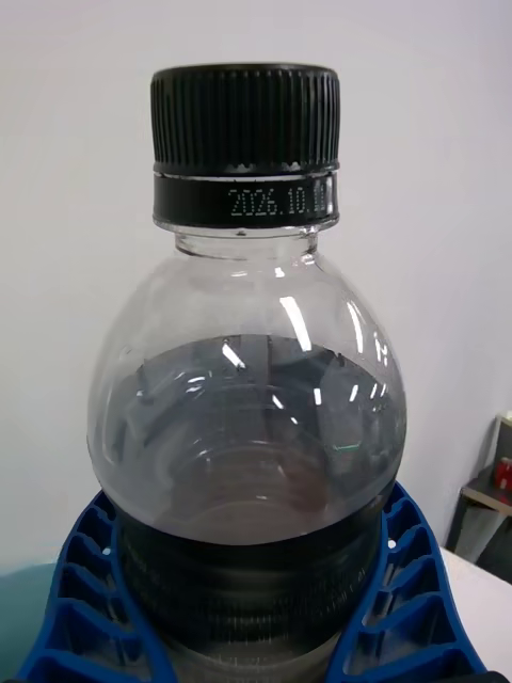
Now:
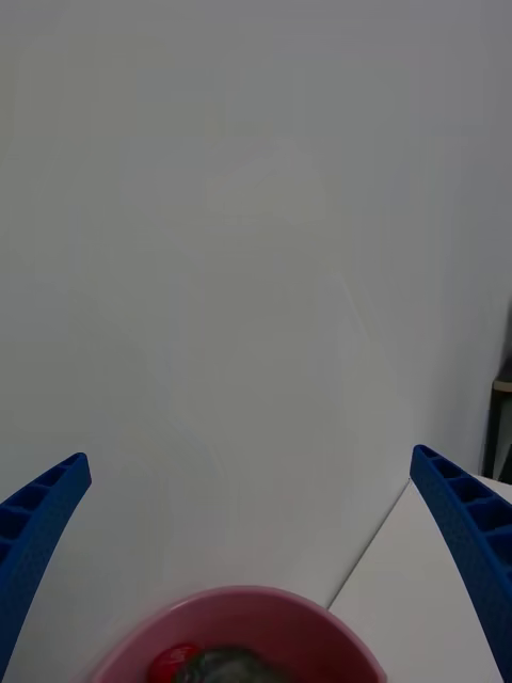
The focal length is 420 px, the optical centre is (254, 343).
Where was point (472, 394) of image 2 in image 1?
[440, 484]
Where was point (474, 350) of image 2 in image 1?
[448, 445]
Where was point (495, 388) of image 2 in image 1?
[463, 494]
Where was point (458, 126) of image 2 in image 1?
[460, 269]
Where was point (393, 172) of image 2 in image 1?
[405, 289]
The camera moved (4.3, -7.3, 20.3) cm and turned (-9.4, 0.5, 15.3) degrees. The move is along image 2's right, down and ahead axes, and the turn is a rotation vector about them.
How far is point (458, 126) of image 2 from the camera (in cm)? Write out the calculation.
Match in image 1: (460, 269)
Lens distortion: small
Corrected for the turn = (460, 269) rotated by (9.4, -0.5, -15.3) degrees = (429, 141)
Parallax in x = 429 - 458 = -29 px
Pixels from centre = 429 - 254 = 175 px
Depth = (focal length * move right - pixels from centre * move ahead) / parallax = (420 * 4.3 - 175 * 20.3) / (-29) = (1806 - 3552.5) / (-29) = -1746.5 / (-29) = 60.2 cm
